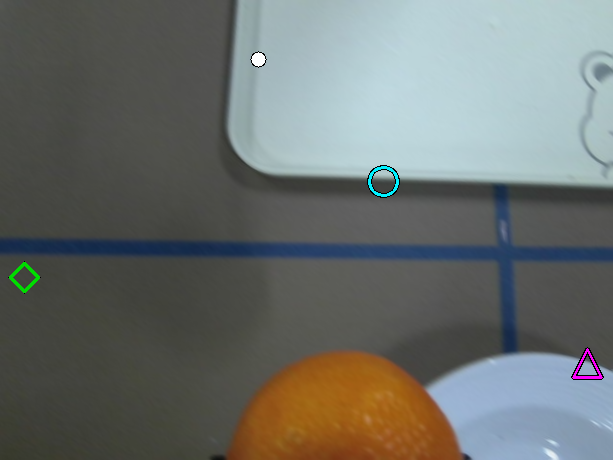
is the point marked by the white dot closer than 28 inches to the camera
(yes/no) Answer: Yes.
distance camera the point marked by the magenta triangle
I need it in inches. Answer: Roughly 9.8 inches.
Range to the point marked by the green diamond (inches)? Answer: Roughly 10.6 inches.
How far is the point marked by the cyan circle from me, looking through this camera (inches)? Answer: Roughly 11.8 inches.
